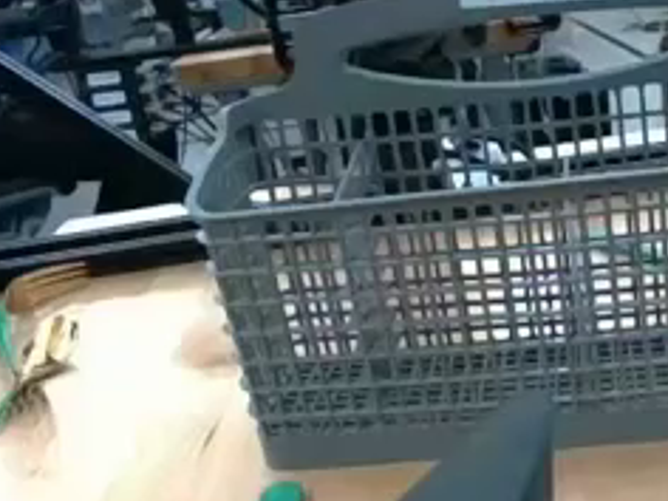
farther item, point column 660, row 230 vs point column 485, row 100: point column 485, row 100
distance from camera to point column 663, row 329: 0.402 m
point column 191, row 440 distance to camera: 0.492 m
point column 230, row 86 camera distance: 2.245 m
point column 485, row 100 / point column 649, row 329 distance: 0.140 m
